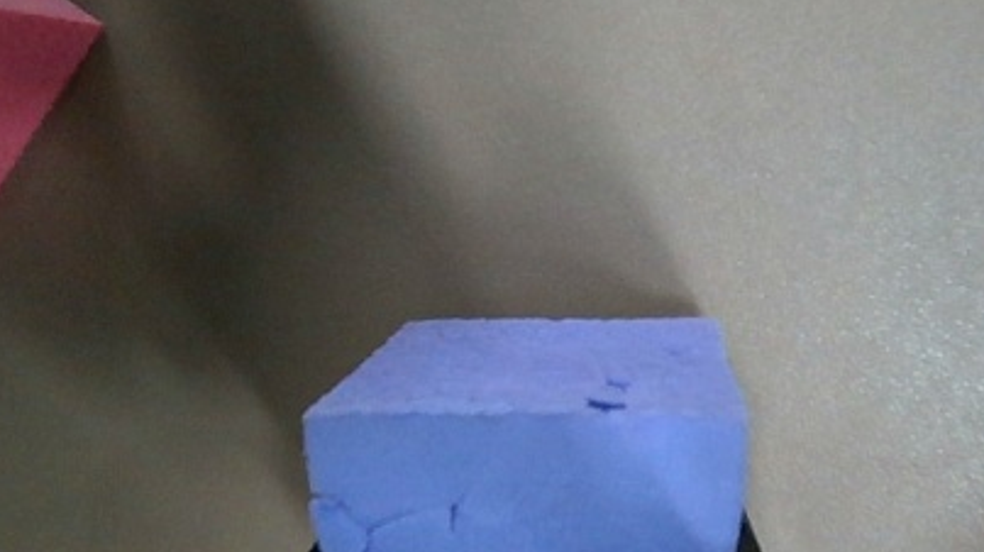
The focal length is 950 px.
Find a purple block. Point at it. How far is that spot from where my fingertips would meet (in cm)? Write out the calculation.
Where the fingertips would meet: pixel (544, 528), depth ≈ 16.4 cm
Purple block: pixel (528, 479), depth ≈ 12.0 cm
Ahead = object depth - fingertip depth = 12.0 - 16.4 = -4.4 cm
Right of the fingertips ≈ 0.1 cm
Down from the fingertips ≈ -2.2 cm
Straight-line distance = sqrt(ahead^2 + right^2 + down^2) = sqrt((-4.4)^2 + 0.1^2 + (-2.2)^2) = 4.9 cm
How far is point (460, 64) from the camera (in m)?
0.185
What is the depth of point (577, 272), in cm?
18.6
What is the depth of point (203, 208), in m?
0.189
